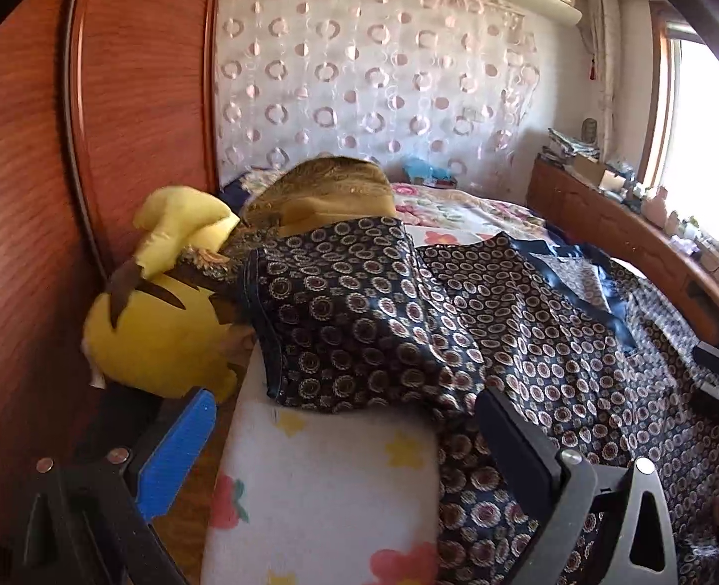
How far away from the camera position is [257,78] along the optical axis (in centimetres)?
155.4

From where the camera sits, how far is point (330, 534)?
0.12 metres

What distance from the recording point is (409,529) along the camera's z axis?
0.429 feet

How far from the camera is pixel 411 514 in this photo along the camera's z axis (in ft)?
0.45

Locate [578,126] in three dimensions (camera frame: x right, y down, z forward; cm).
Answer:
(176.8, -134.1, 174.6)

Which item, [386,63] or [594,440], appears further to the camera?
[386,63]

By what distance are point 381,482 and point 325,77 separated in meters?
2.07

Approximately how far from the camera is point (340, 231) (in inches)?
11.10

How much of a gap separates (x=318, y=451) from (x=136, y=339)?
0.961 ft

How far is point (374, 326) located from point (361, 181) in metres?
0.25

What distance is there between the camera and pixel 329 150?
1.89 metres

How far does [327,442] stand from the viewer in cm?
17.1

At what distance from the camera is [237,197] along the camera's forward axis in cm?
99.5

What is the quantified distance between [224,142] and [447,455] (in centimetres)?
218.9

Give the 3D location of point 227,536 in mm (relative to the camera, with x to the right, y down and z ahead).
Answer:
(-68, 127, 114)

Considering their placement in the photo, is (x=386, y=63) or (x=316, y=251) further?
(x=386, y=63)

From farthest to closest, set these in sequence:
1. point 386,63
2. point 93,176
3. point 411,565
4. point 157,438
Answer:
point 386,63 → point 93,176 → point 411,565 → point 157,438

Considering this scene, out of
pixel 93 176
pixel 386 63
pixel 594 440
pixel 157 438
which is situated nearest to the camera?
pixel 157 438

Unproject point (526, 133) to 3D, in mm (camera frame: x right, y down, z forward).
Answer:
(1237, -1176, 1816)

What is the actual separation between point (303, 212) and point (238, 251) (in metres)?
0.08

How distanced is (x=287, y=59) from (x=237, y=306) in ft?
6.51

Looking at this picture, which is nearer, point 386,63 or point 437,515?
point 437,515

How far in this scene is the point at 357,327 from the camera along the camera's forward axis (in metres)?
0.19
